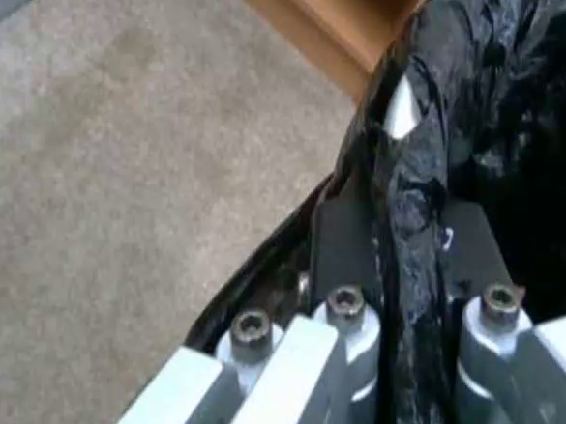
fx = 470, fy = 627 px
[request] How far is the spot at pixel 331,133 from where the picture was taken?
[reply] 0.733 m
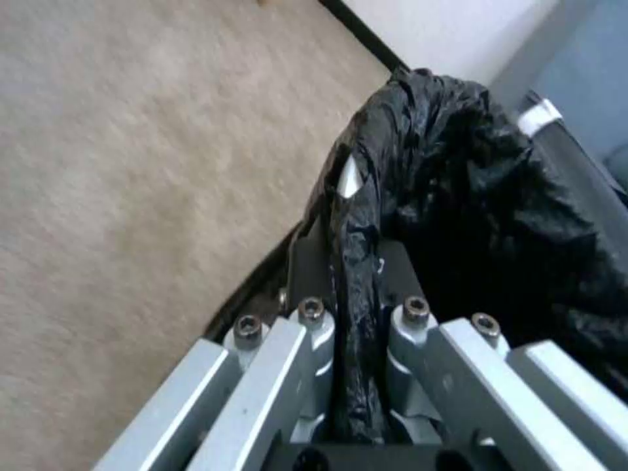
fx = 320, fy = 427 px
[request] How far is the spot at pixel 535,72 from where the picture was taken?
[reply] 1.060 m
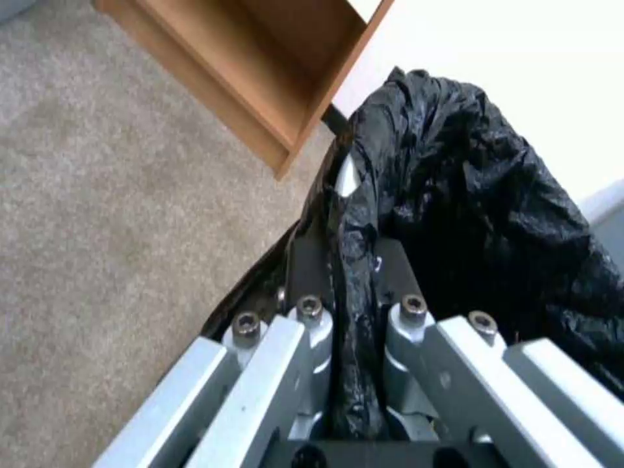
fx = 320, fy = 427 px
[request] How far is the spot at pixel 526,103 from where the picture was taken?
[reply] 0.835 m
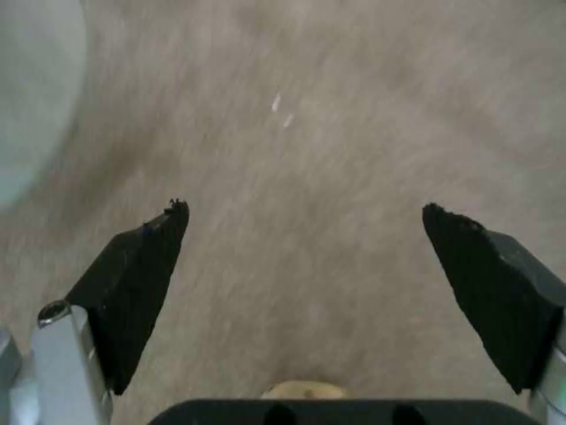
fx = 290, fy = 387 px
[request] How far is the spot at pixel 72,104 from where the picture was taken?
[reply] 0.392 m
